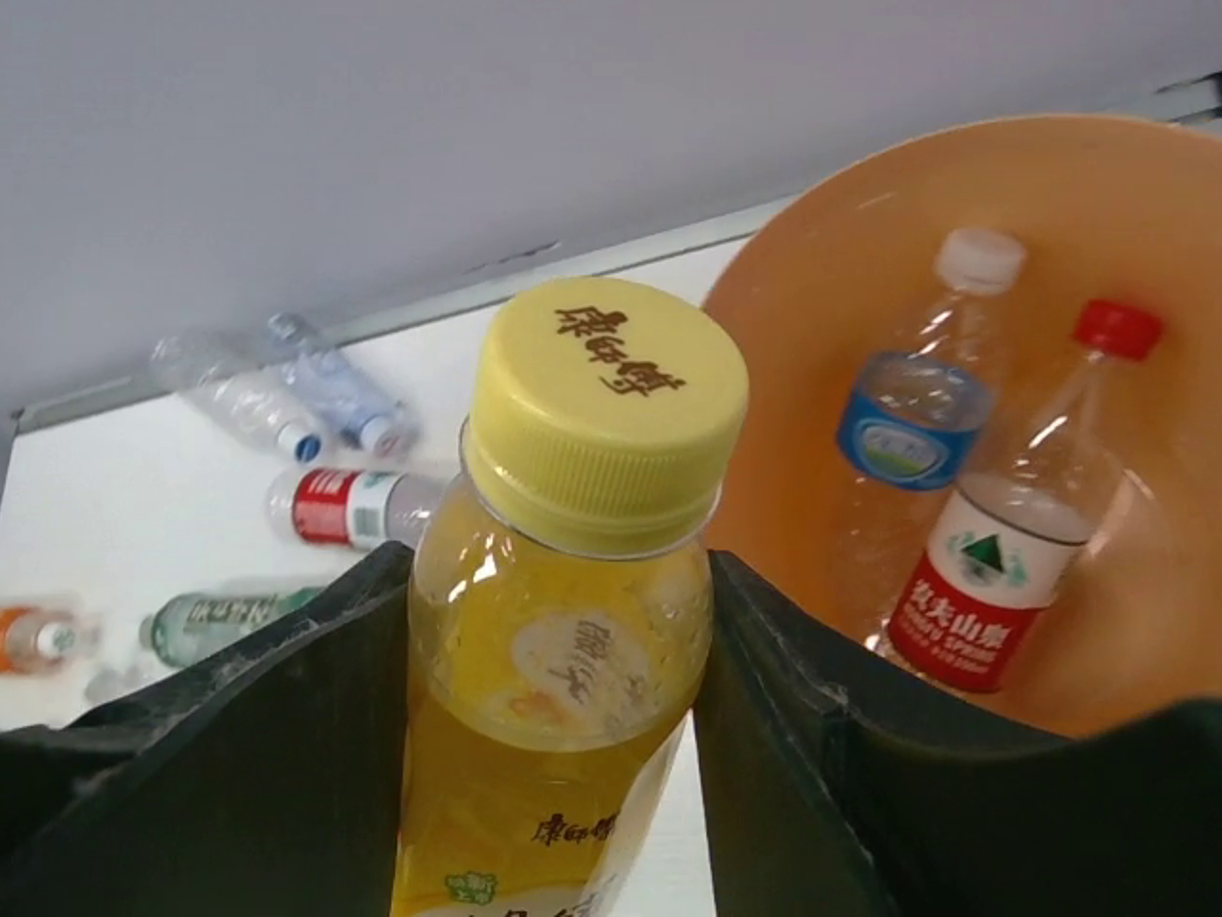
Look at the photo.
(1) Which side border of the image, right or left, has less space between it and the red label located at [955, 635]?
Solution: Right
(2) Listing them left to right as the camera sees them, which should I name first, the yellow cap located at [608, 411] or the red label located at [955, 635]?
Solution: The yellow cap
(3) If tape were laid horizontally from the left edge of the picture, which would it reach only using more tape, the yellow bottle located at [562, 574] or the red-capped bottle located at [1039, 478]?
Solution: The red-capped bottle
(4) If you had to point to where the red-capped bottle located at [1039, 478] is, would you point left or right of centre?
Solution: Right
